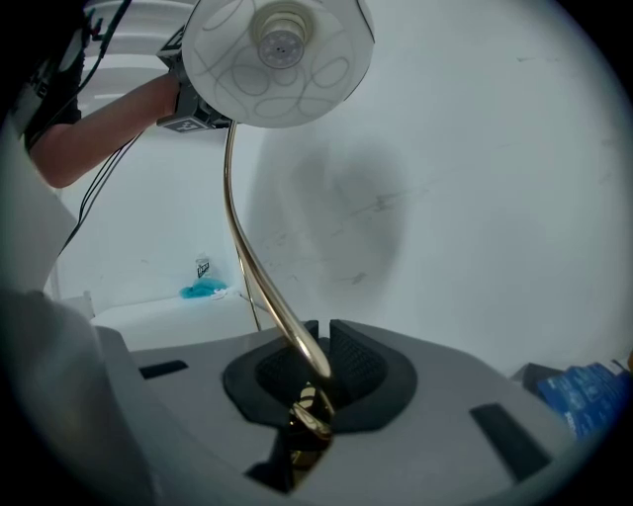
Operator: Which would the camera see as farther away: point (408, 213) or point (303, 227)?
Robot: Point (303, 227).
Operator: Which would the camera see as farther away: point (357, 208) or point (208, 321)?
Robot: Point (208, 321).
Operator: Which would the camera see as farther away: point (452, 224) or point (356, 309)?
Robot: Point (356, 309).
